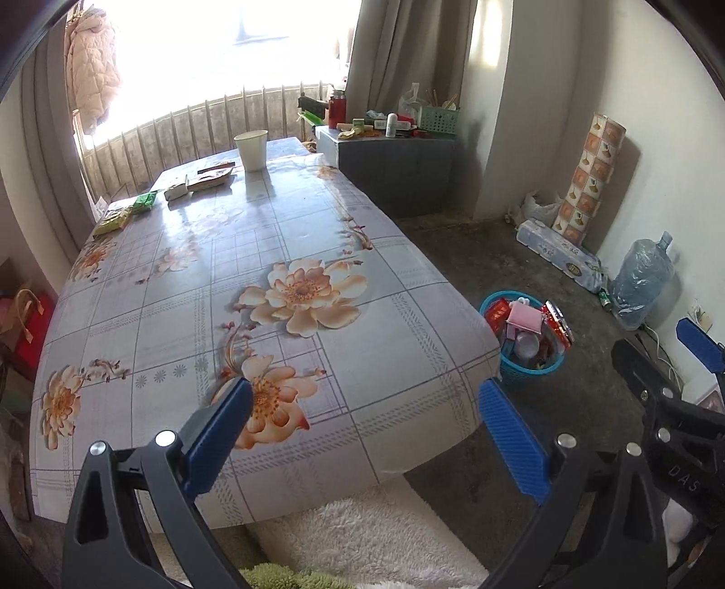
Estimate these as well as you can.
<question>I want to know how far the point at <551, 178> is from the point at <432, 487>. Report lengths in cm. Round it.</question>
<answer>Approximately 167 cm.</answer>
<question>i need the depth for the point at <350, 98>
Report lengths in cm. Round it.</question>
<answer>Roughly 102 cm from the viewpoint.</answer>
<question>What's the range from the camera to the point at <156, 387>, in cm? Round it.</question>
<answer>I'd estimate 20 cm.</answer>
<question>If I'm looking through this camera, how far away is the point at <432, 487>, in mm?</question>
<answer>About 542 mm.</answer>
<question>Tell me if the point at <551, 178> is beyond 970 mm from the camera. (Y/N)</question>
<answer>Y</answer>
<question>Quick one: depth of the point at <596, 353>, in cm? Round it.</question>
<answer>I'd say 78 cm.</answer>
